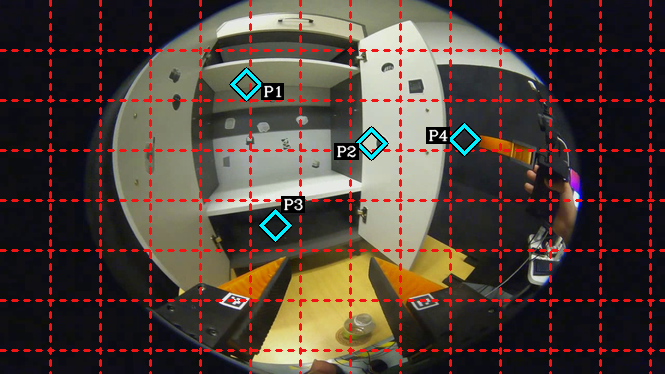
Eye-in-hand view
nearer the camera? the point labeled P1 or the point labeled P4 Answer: point labeled P1
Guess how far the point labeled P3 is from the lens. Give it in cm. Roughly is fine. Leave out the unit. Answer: 61
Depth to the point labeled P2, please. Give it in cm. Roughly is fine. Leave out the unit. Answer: 42
